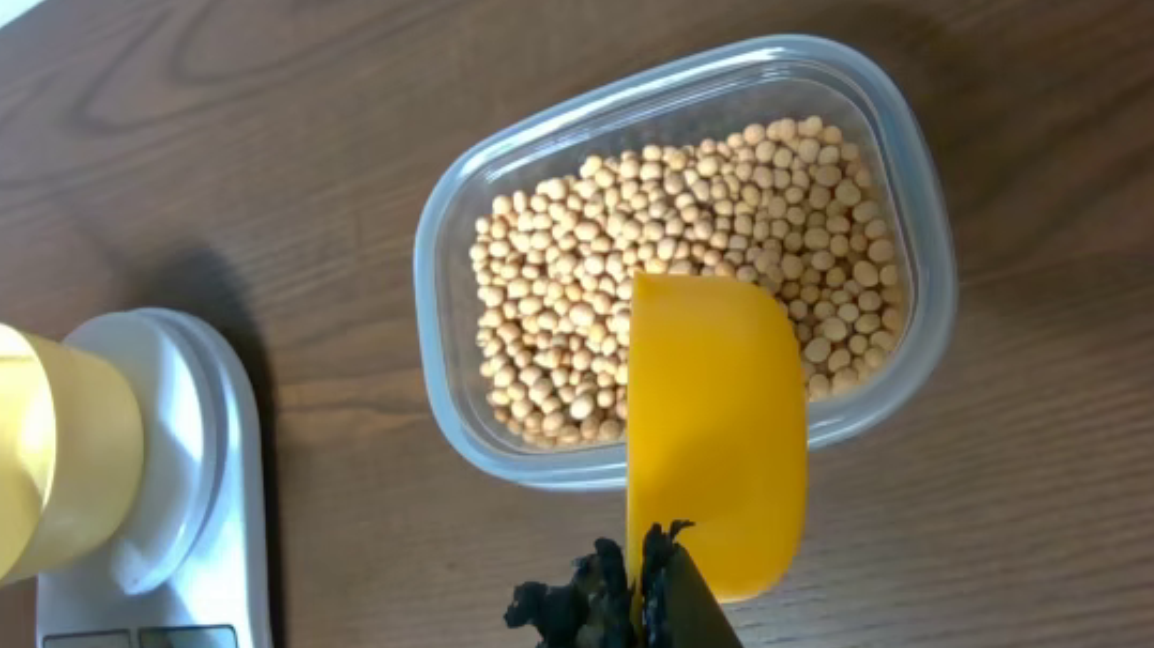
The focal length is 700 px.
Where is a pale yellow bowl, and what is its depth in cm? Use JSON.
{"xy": [13, 405], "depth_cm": 34.1}
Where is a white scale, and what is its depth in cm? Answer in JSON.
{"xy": [165, 593], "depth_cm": 33.0}
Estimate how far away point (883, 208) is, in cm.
20.0
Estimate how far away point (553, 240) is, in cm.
24.0
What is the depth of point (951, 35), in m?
0.250
